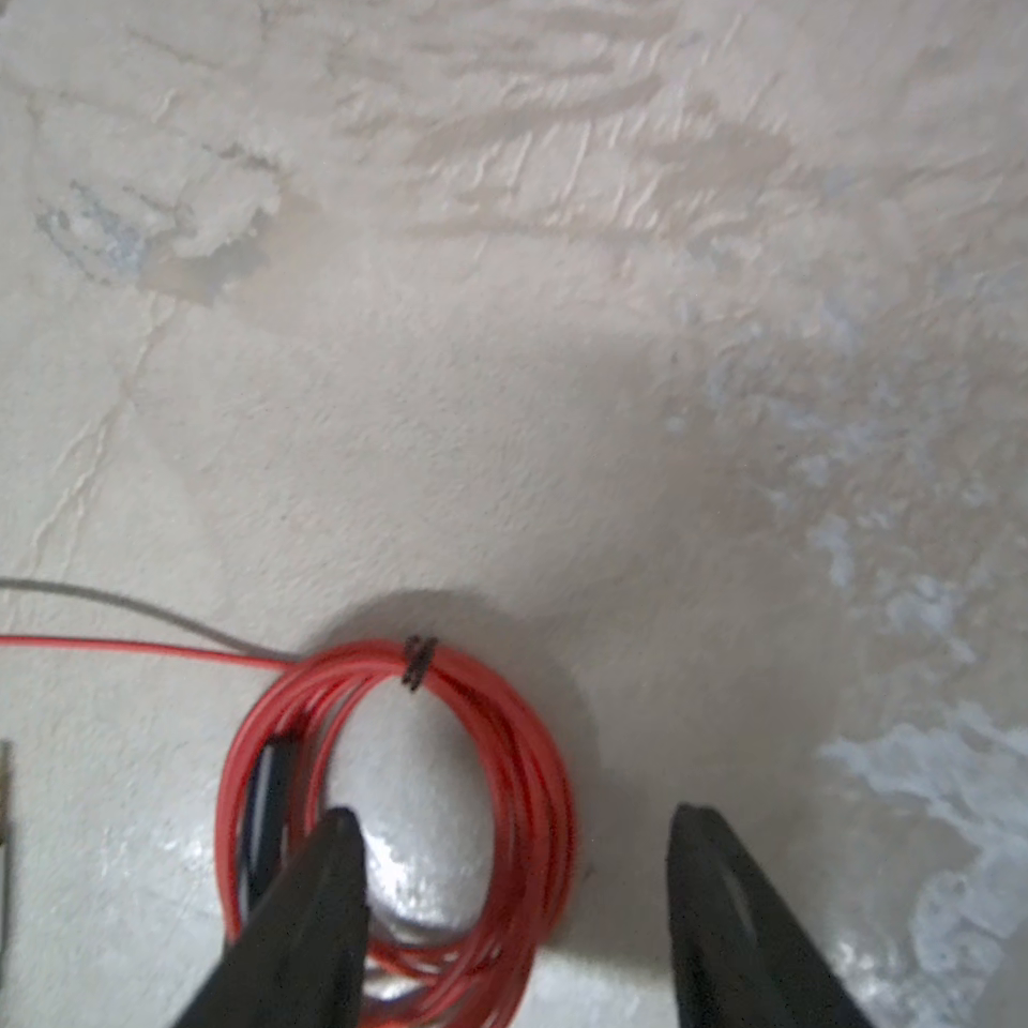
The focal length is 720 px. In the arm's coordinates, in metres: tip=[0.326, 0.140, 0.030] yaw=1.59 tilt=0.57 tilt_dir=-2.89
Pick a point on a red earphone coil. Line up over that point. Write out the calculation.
Red earphone coil: at (462, 684)
Going straight down, the gripper lands at: (537, 816)
Error right in the image ≈ -0.012 m
Error up in the image ≈ 0.017 m
Image right, in the arm's axes = (cos(yaw), sin(yaw)) = (cos(1.59), sin(1.59)) = (-0.019, 1.000)
Image up, in the arm's axes = (-sin(yaw), cos(yaw)) = (-1.000, -0.019)
Move = error right · image right + error up · image up = -0.012 · (-0.019, 1.000) + 0.017 · (-1.000, -0.019) = (-0.017, -0.012) m
Target = tip + move = (0.326, 0.140) + (-0.017, -0.012) = (0.309, 0.128) m
Distance to move = √((-0.017)² + (-0.012)²) = 0.021 m
Lined up before the move (within 0.02 m)? 0.021 ≥ 0.02, so no
